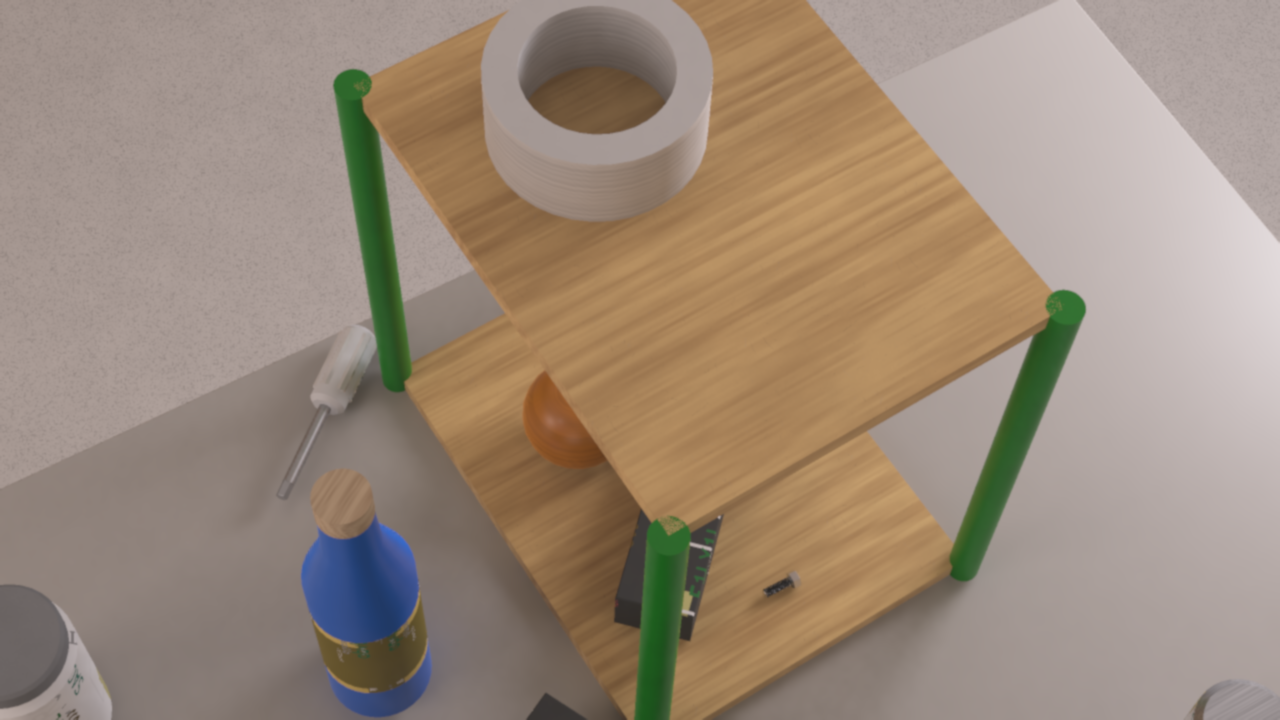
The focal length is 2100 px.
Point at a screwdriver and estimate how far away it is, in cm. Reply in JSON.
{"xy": [333, 391], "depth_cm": 128.1}
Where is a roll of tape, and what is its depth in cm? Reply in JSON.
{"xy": [596, 161], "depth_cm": 96.9}
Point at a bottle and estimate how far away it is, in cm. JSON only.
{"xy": [364, 601], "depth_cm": 107.2}
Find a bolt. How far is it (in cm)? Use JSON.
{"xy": [783, 584], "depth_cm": 123.1}
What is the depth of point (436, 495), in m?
1.27
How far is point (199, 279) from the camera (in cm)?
244.1
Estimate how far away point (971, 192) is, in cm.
139.3
